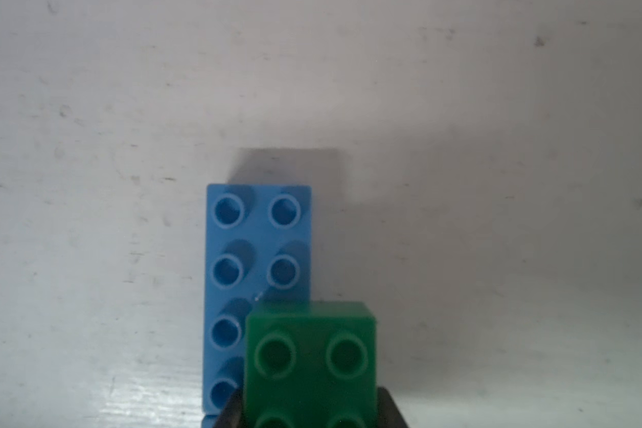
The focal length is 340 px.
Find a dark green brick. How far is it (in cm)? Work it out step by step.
Pixel: (310, 361)
Edge pixels: (244, 411), (376, 411)
Apparent span = 376 - 244 = 132 px
Physical span ~ 3.1 cm
Distance from the camera = focal length * physical span / apparent span = 340 * 3.1 / 132 = 8.0 cm
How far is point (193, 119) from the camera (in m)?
0.120
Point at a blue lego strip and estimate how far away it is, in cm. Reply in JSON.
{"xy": [259, 221], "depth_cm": 10.3}
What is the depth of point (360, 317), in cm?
8.3
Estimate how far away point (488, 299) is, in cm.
12.4
